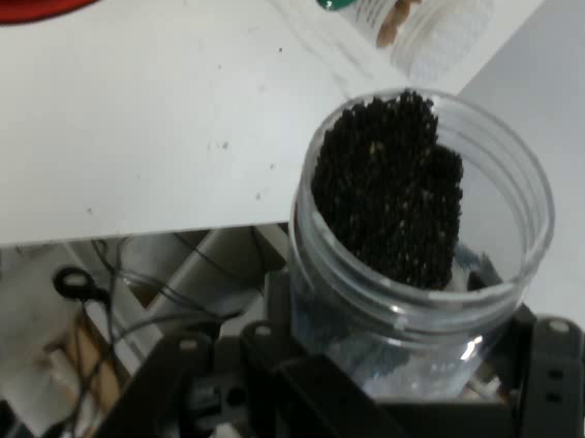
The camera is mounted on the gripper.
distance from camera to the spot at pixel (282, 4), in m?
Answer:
Its depth is about 0.439 m.
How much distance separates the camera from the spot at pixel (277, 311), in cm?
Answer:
The camera is 16.4 cm from the spot at pixel (277, 311).
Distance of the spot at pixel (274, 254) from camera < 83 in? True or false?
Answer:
true
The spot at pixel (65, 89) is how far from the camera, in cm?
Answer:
The spot at pixel (65, 89) sits about 36.5 cm away.
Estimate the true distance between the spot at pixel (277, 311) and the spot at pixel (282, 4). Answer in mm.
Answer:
Somewhere around 325 mm.
